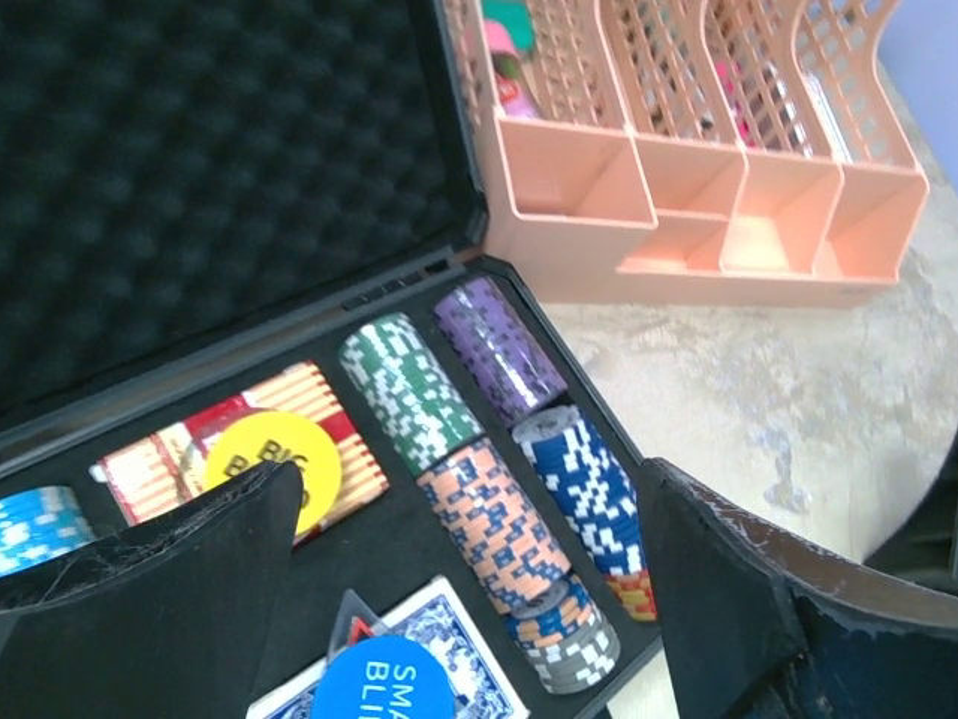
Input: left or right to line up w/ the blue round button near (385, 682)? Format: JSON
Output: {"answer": "left"}
